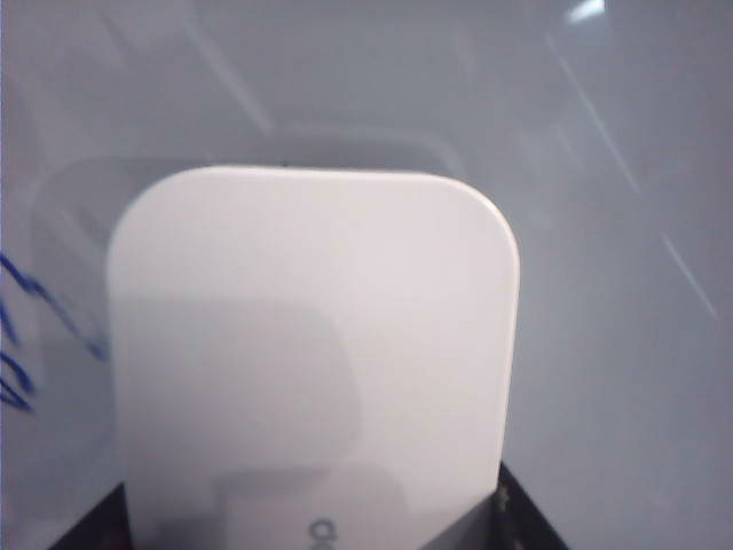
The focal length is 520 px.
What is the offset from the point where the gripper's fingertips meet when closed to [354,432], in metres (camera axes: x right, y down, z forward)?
(0.006, -0.010, -0.006)

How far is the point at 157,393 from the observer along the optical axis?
0.274ft

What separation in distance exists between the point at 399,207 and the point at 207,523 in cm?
6.2

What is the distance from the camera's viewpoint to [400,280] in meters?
0.086

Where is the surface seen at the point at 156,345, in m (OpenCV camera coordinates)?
(-0.034, 0.011, 0.083)

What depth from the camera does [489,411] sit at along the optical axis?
3.63 inches

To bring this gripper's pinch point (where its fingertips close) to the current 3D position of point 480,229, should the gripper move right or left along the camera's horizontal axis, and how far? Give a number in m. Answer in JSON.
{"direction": "right", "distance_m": 0.027}

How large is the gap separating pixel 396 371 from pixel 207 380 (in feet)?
0.102

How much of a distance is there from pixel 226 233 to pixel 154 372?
0.025 metres

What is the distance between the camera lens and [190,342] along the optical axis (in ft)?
0.273

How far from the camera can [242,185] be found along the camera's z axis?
0.262 feet

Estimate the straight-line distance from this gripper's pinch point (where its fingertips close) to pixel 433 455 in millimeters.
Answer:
21

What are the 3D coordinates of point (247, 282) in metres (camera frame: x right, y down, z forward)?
(-0.020, 0.001, 0.083)

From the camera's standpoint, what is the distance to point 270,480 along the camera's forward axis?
0.089 metres

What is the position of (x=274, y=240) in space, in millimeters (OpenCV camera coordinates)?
(-16, -5, 82)

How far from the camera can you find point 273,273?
0.083m

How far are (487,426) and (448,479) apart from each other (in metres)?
0.012

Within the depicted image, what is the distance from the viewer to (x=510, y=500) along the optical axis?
92 millimetres

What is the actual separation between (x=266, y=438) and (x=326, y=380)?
0.014 meters

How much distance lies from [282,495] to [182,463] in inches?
0.69

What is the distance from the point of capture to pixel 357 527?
92mm
